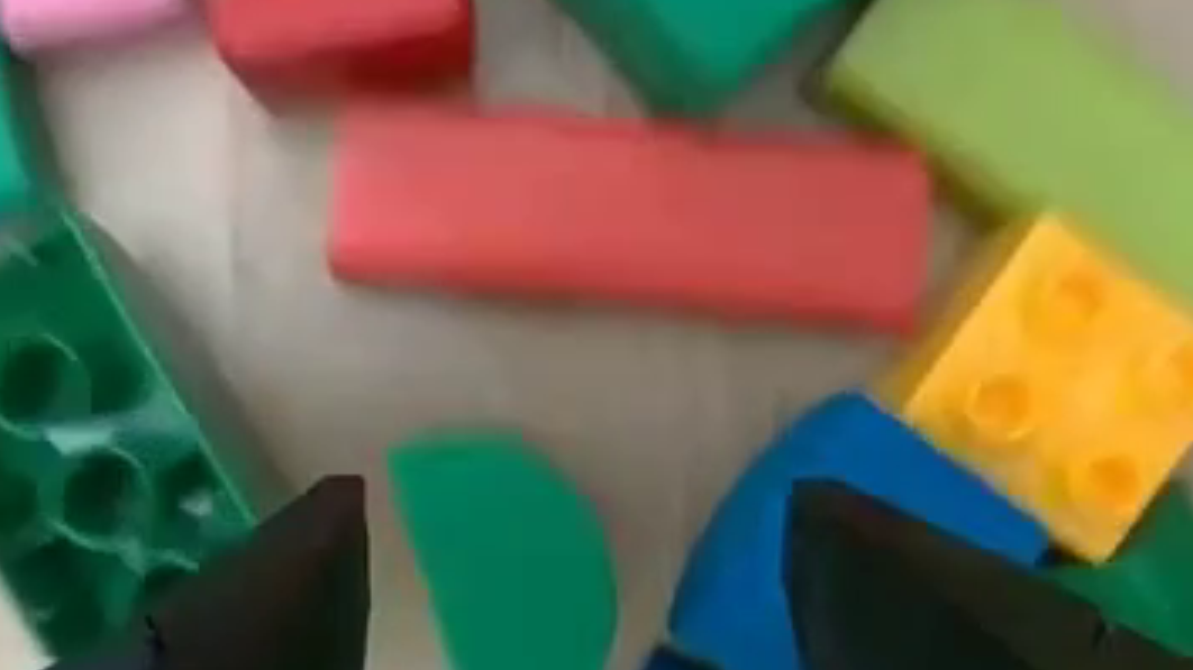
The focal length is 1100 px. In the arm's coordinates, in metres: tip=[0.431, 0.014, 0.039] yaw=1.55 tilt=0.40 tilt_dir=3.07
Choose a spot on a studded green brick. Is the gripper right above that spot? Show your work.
Studded green brick: at (69, 429)
Spot straight below the gripper: (557, 523)
Error right in the picture ≈ -0.059 m
Error up in the picture ≈ 0.012 m
Picture right, in the arm's axes = (cos(yaw), sin(yaw)) = (cos(1.55), sin(1.55)) = (0.021, 1.000)
Picture up, in the arm's axes = (-sin(yaw), cos(yaw)) = (-1.000, 0.021)
Move = error right · picture right + error up · picture up = -0.059 · (0.021, 1.000) + 0.012 · (-1.000, 0.021) = (-0.013, -0.059) m
Goal = tip + move = (0.431, 0.014) + (-0.013, -0.059) = (0.418, -0.045) m
Distance to move = √((-0.013)² + (-0.059)²) = 0.060 m
Lined up (within 0.02 m)? 0.060 ≥ 0.02, so no
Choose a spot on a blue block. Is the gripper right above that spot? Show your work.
Blue block: at (743, 577)
Spot straight below the gripper: (557, 523)
Error right in the picture ≈ 0.021 m
Error up in the picture ≈ -0.007 m
Picture right, in the arm's axes = (cos(yaw), sin(yaw)) = (cos(1.55), sin(1.55)) = (0.021, 1.000)
Picture up, in the arm's axes = (-sin(yaw), cos(yaw)) = (-1.000, 0.021)
Move = error right · picture right + error up · picture up = 0.021 · (0.021, 1.000) + (-0.007) · (-1.000, 0.021) = (0.007, 0.021) m
Goal = tip + move = (0.431, 0.014) + (0.007, 0.021) = (0.438, 0.035) m
Distance to move = √(0.007² + 0.021²) = 0.022 m
Lined up (within 0.02 m)? 0.022 ≥ 0.02, so no
